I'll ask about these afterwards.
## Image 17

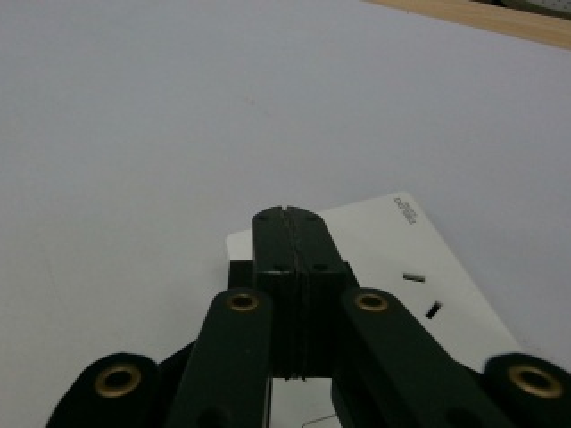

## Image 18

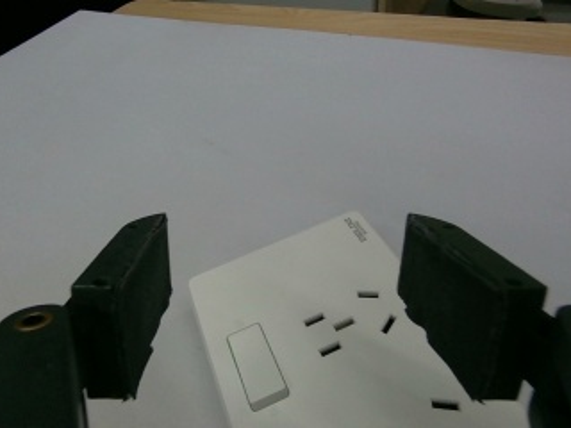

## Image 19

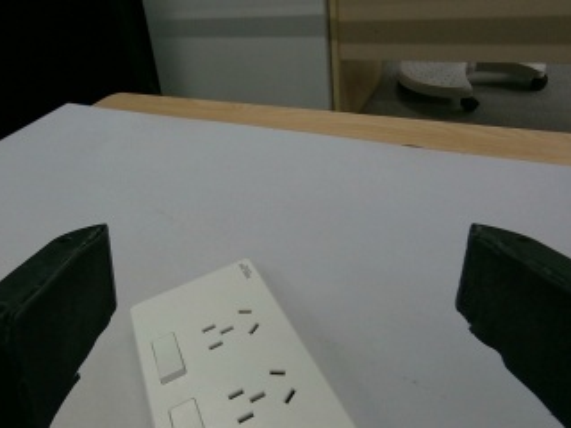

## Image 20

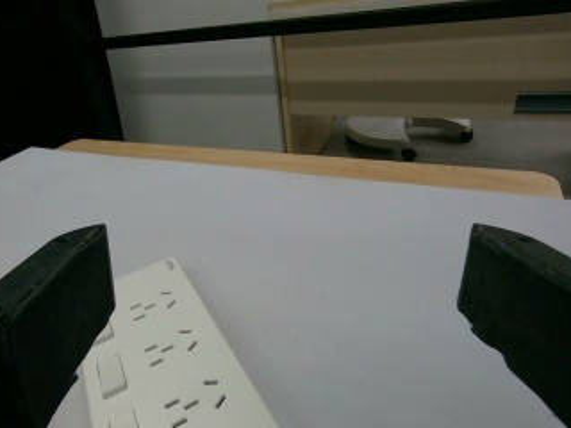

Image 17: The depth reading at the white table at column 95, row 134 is 24.6 centimeters.
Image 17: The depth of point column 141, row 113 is 25.9 centimeters.
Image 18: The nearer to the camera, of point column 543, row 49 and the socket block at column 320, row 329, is the socket block at column 320, row 329.
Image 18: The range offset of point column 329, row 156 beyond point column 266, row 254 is 7.5 centimeters.
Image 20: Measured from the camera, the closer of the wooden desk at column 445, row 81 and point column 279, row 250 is point column 279, row 250.
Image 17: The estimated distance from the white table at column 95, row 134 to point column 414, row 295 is 21.6 centimeters.
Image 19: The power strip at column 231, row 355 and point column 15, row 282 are 15.7 centimeters apart.
